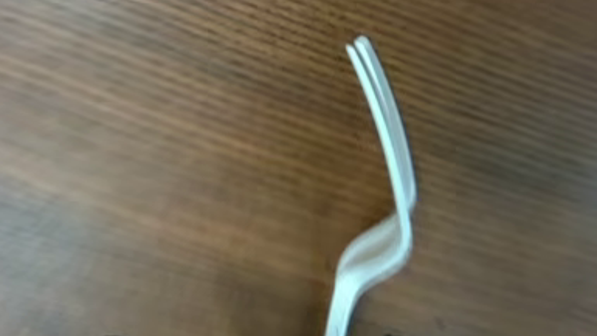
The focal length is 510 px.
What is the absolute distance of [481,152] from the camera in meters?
0.131

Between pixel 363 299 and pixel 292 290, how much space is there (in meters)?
0.020

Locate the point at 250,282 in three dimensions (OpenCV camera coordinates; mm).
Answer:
(-14, 32, 139)

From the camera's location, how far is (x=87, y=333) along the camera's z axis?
142 mm

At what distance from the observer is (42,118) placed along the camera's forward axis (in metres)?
0.122

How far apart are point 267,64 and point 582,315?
0.114 m

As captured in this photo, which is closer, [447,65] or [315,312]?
[447,65]

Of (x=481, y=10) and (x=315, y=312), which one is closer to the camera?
(x=481, y=10)

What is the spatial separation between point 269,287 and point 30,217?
0.068m

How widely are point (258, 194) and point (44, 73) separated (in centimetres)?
6.1

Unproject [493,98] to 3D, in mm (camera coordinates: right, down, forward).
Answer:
(47, -17, 126)

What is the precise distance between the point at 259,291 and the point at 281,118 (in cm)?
5.0

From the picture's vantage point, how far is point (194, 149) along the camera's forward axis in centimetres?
12.6

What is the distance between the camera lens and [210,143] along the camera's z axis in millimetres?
126

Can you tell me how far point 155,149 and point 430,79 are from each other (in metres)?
0.070

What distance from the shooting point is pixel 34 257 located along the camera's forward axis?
0.133 meters

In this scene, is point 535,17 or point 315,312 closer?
point 535,17

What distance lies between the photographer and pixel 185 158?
12.7 centimetres

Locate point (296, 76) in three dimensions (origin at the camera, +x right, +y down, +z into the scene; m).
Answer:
(-0.001, -0.022, 0.122)

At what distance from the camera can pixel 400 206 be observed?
0.134 metres

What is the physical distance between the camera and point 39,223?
13.0cm
